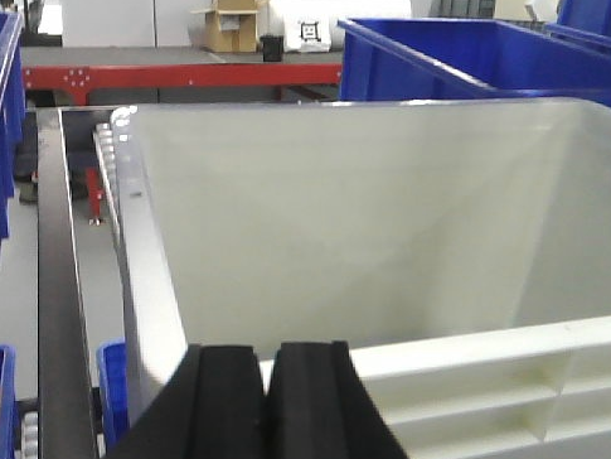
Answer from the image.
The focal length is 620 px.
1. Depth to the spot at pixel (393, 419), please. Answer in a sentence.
The camera sees the spot at pixel (393, 419) at a depth of 231mm.
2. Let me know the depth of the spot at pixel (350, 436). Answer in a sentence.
The spot at pixel (350, 436) sits 92mm from the camera.
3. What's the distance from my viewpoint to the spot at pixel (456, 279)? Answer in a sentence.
The camera is separated from the spot at pixel (456, 279) by 575mm.
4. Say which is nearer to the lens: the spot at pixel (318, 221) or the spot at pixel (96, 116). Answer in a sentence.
Comparing how far the spot at pixel (318, 221) and the spot at pixel (96, 116) are from the camera, the nearer is the spot at pixel (318, 221).
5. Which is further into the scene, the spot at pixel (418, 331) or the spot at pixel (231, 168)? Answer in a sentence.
As for the spot at pixel (418, 331) and the spot at pixel (231, 168), the farther away is the spot at pixel (418, 331).
